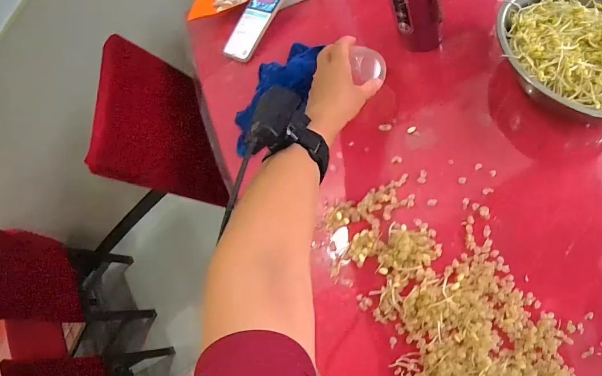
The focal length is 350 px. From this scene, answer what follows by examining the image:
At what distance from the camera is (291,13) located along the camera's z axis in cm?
61.5

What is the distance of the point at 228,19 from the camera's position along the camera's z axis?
69.7cm

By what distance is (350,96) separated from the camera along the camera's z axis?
396 millimetres

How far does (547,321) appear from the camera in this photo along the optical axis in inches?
11.83

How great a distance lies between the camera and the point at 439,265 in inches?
14.81

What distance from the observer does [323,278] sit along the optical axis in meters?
0.441

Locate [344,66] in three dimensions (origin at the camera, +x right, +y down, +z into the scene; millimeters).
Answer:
(45, -145, 399)

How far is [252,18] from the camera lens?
23.78 inches

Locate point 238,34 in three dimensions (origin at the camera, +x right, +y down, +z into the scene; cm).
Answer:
(-13.1, -29.3, 61.9)

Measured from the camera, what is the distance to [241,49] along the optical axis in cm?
61.2

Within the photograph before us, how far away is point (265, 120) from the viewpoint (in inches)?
11.72

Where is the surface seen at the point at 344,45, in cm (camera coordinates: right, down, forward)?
(4.5, -17.7, 40.8)
